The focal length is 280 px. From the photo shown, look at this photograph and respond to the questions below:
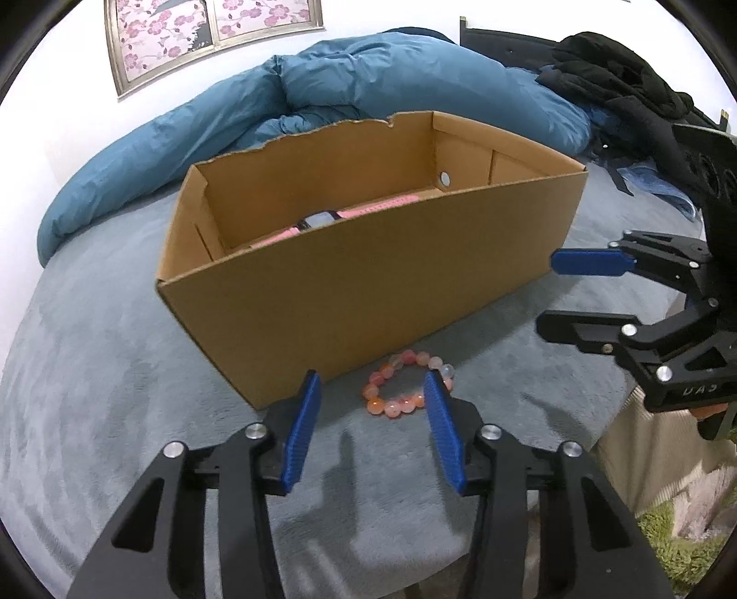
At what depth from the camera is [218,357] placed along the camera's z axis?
0.393ft

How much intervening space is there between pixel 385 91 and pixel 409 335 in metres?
0.459

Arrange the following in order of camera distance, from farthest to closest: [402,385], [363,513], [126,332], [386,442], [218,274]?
[126,332], [402,385], [386,442], [363,513], [218,274]

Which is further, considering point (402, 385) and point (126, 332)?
point (126, 332)

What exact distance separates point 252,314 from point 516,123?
55.4 centimetres

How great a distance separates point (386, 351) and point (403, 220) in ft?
0.316

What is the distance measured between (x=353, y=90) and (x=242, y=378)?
1.724ft

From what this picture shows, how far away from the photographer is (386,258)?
0.406 ft

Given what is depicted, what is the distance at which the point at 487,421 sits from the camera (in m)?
0.150

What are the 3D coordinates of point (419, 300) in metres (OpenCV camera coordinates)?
(0.029, -0.006, 0.159)

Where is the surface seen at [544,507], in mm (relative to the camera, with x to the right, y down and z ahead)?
(50, 56, 54)

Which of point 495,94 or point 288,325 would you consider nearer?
point 288,325

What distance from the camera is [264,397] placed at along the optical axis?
15.8 cm

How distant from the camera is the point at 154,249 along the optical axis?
12.73 inches

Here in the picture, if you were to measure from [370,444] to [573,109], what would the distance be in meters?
0.879

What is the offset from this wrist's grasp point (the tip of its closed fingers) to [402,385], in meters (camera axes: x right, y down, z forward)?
(0.021, 0.011, 0.041)

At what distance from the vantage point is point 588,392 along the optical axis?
5.94 inches

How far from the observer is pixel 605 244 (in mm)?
275

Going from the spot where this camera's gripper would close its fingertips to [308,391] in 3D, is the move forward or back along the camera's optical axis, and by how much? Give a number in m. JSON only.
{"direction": "back", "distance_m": 0.030}

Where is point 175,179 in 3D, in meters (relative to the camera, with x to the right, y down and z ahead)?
(-0.469, -0.318, 0.514)

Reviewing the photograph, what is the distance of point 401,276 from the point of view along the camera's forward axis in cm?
13.8

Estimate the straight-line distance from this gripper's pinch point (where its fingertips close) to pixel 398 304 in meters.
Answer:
0.047

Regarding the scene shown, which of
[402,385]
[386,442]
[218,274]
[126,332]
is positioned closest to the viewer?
[218,274]

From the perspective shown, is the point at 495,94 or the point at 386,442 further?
the point at 495,94

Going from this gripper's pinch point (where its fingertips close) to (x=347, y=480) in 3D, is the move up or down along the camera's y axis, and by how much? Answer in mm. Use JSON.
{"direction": "down", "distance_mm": 56}

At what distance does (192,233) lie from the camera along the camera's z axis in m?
0.155
